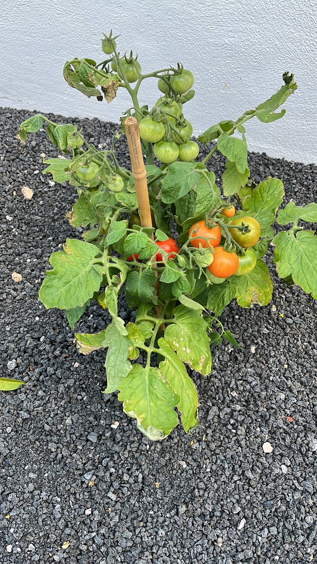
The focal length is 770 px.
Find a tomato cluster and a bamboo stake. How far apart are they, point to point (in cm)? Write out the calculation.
Tomato cluster: pixel (170, 121), depth ≈ 109.3 cm
Bamboo stake: pixel (138, 169), depth ≈ 98.8 cm
Gap in the image plane ≈ 9.4 cm
Depth gap = 109.3 - 98.8 = 10.5 cm
Distance = sqrt(gap in the image plane^2 + depth gap^2) = sqrt(9.4^2 + 10.5^2) = 14.1 cm
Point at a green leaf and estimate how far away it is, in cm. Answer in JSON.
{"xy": [180, 386], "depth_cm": 108.8}
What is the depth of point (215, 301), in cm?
114.3
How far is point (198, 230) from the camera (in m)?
1.041
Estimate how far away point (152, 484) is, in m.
1.184
